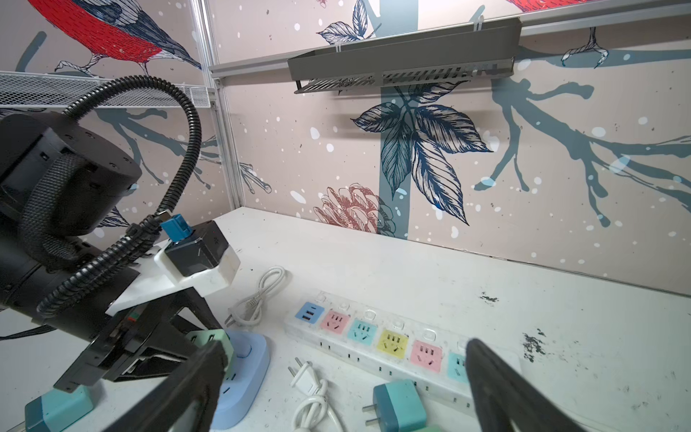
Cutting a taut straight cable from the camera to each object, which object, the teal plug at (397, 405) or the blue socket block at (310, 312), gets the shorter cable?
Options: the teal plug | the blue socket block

the teal plug

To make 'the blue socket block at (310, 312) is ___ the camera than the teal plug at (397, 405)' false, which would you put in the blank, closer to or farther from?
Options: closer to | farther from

closer to

